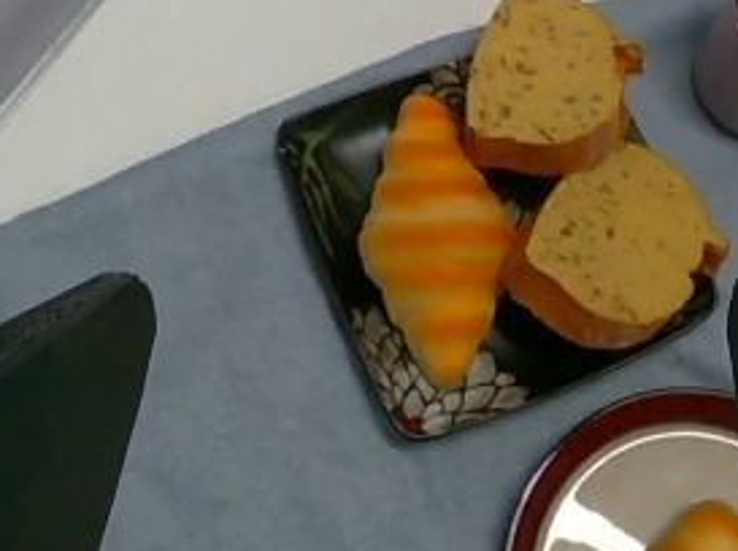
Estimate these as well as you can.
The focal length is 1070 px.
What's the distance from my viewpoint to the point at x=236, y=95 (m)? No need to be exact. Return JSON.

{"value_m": 0.61}

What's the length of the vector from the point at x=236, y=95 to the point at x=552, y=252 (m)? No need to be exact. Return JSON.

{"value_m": 0.21}

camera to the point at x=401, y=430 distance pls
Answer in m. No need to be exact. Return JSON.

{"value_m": 0.53}

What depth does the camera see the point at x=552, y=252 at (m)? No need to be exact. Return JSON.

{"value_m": 0.52}

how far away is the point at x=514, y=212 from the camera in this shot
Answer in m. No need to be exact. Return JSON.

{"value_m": 0.55}

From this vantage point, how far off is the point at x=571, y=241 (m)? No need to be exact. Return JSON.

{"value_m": 0.53}

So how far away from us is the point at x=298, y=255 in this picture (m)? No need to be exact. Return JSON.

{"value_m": 0.57}

